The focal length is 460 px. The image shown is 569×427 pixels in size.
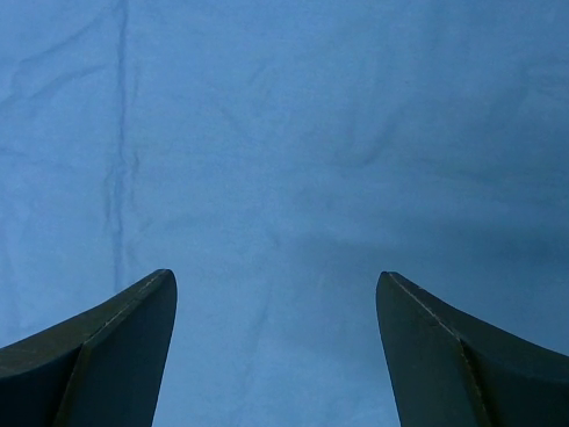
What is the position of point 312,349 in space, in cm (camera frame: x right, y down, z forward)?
(1.6, 7.5, 25.2)

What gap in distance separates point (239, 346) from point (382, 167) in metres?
0.131

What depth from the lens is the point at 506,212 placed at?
0.695 ft

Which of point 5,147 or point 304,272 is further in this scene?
point 5,147

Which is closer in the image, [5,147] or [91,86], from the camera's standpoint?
[91,86]

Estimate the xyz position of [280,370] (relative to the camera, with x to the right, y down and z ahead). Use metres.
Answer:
(-0.002, 0.090, 0.261)

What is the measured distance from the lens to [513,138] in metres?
0.206

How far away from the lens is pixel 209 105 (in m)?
0.248

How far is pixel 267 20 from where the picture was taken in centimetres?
23.2

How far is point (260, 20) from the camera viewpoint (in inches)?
9.15

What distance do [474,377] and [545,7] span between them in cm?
18.4

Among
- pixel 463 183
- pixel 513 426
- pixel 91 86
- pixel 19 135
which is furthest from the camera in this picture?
pixel 19 135

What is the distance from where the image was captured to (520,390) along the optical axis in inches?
2.34

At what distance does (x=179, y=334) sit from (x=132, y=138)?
12.1cm

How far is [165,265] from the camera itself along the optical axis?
0.273 metres

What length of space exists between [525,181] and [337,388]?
0.144 metres

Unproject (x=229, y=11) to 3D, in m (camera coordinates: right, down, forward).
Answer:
(-0.029, -0.105, 0.237)

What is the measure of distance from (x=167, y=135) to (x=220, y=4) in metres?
0.076

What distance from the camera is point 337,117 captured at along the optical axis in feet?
0.749

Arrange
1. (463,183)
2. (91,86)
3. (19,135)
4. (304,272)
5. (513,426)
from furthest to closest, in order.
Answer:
1. (19,135)
2. (91,86)
3. (304,272)
4. (463,183)
5. (513,426)

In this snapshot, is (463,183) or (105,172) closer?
(463,183)

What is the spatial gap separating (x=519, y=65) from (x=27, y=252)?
311 millimetres

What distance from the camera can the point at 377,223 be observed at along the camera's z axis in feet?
0.756
